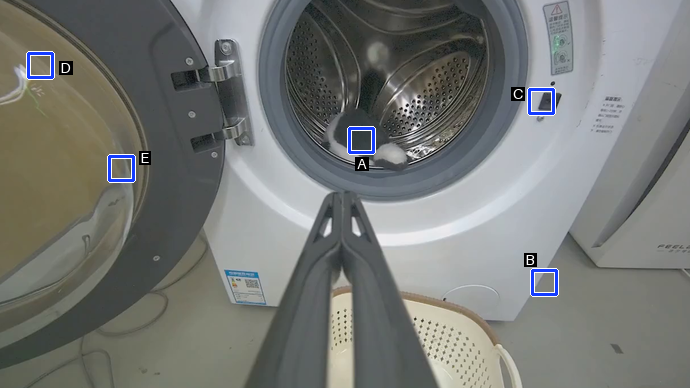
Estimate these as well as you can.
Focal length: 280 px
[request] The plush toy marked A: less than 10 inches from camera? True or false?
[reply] False.
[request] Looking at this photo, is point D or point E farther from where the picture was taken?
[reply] Point E.
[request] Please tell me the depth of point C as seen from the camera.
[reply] 13.6 inches.
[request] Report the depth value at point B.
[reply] 27.3 inches.
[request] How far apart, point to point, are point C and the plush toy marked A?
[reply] 11.8 inches.
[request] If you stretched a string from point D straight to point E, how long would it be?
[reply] 3.5 inches.
